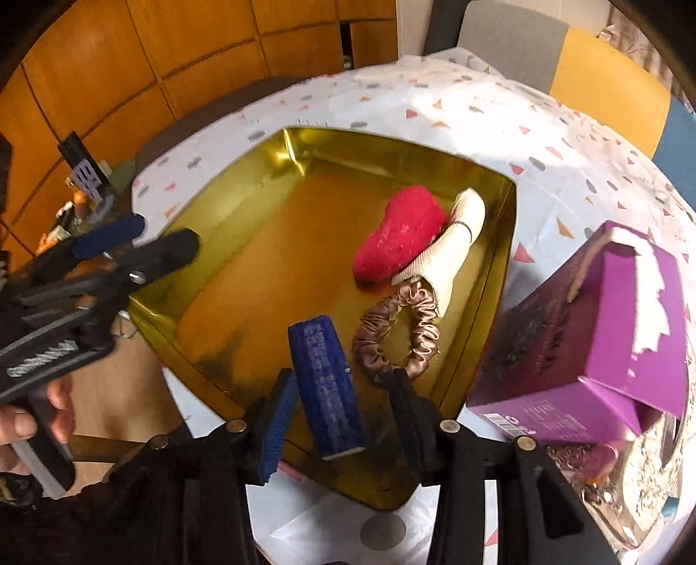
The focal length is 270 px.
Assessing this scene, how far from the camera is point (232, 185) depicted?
0.259 metres

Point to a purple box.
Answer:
(609,339)

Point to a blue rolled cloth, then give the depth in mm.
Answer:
(324,383), 126 mm

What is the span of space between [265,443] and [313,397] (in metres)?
0.056

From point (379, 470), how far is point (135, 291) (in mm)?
168

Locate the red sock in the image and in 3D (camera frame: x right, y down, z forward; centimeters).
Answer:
(398,233), at (4.2, -5.2, 19.1)

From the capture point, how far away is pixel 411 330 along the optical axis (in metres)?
0.190

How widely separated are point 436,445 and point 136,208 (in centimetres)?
52.3

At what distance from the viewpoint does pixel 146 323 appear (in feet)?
0.630

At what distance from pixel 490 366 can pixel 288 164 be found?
0.321 m

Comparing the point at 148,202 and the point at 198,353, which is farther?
the point at 148,202

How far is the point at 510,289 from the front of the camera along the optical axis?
20.1 cm

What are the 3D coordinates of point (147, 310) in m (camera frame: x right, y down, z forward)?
(-0.188, 0.007, 0.208)

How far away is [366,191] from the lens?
0.870 ft

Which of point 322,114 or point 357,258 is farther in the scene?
point 322,114

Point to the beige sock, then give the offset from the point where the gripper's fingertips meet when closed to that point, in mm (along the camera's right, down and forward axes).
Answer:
[457,244], offset (80, -78, 42)

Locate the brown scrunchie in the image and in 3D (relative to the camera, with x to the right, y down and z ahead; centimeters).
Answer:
[400, 335], at (4.2, 2.3, 18.9)

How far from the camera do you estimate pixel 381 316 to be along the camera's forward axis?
18.1 centimetres

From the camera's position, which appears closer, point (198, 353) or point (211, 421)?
point (211, 421)

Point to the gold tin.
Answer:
[500,244]

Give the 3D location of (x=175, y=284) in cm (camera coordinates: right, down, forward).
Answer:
(-17.1, -1.9, 23.5)

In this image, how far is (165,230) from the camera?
21.0 cm

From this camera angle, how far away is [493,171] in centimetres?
19.7
